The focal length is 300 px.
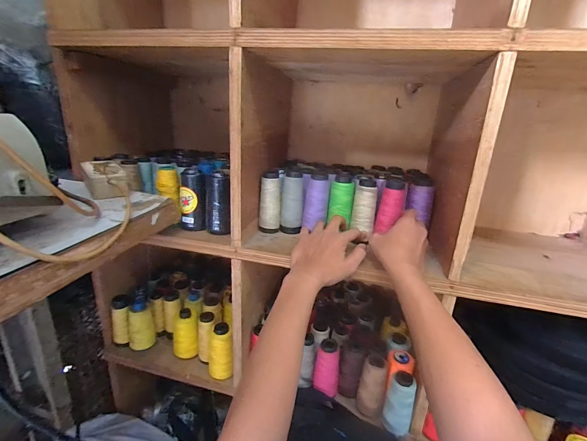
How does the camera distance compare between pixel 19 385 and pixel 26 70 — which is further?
pixel 19 385

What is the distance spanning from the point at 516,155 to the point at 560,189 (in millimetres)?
117

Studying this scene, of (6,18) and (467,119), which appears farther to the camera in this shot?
(6,18)

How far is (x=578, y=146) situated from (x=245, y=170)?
26.87 inches

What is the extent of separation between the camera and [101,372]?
2.686 feet

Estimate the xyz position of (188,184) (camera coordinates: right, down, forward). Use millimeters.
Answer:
(-191, -66, 542)

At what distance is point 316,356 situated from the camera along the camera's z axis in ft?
1.931

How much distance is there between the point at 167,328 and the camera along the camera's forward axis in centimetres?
72.6

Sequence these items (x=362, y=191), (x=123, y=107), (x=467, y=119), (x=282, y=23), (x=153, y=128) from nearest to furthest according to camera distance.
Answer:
1. (x=467, y=119)
2. (x=362, y=191)
3. (x=282, y=23)
4. (x=123, y=107)
5. (x=153, y=128)

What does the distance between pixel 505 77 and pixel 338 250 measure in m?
0.299

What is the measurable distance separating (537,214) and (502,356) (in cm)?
34.5

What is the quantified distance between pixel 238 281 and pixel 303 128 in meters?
0.412

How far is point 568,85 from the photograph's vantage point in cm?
58.6

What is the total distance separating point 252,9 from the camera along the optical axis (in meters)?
0.433

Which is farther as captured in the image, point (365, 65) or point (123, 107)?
point (123, 107)

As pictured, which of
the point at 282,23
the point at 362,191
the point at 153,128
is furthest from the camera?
the point at 153,128

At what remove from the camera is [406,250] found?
0.422 metres

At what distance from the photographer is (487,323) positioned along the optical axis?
0.578 metres

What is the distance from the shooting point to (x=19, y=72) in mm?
551

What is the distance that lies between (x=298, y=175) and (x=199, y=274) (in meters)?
0.479

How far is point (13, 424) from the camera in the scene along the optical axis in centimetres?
61.9

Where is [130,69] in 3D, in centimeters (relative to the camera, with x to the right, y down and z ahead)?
(-35.6, -32.8, 65.1)

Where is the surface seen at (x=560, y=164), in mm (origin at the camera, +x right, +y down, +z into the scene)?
(569, -119, 638)
